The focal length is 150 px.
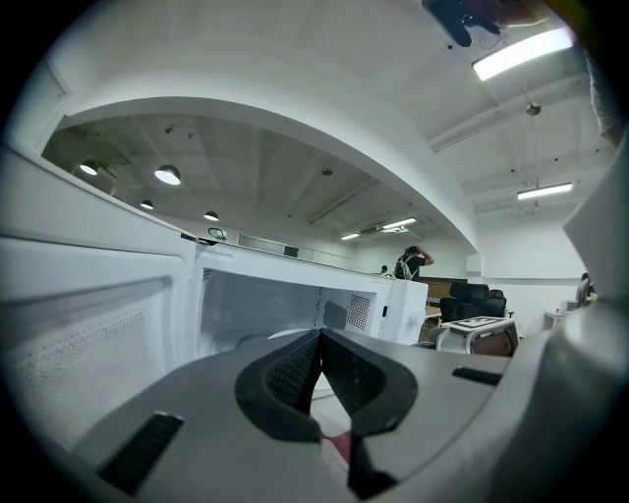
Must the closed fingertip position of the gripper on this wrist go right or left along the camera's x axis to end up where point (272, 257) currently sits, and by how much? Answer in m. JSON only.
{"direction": "left", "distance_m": 0.062}

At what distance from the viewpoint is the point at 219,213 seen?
4.410 m

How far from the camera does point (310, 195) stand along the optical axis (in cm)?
398.9

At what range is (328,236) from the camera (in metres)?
5.760

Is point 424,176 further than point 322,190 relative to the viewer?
No

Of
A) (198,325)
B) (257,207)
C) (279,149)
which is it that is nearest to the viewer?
(198,325)

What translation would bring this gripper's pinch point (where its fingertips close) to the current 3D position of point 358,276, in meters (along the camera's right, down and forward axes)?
(0.059, -0.017, 0.126)

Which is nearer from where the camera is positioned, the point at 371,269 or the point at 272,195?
the point at 272,195

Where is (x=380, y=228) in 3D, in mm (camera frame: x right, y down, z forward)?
(2059, -834, 4538)

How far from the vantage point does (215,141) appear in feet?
7.542

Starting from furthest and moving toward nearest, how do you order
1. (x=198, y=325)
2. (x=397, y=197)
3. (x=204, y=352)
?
(x=397, y=197), (x=204, y=352), (x=198, y=325)

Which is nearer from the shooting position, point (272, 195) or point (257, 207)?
point (272, 195)

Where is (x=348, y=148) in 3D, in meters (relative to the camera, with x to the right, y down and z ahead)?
(0.287, -0.965, 1.175)

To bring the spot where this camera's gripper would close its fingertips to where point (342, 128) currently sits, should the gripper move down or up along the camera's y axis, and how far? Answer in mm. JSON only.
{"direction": "up", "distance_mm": 1248}

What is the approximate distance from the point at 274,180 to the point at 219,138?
5.334 feet

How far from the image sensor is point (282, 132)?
41.87 inches

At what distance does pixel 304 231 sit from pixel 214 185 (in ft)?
11.076

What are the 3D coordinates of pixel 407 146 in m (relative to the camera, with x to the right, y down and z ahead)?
(1.243, -1.482, 1.595)

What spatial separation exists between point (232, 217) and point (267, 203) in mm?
1311

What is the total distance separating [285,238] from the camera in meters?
5.233

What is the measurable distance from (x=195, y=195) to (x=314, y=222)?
14.265 feet

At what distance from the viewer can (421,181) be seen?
5.282ft

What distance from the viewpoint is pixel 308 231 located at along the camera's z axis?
550.8 cm

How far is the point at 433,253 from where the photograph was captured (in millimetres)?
3933

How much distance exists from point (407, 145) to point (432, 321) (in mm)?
4519

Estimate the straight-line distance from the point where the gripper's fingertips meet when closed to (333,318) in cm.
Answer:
27.9

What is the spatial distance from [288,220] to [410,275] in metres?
4.312
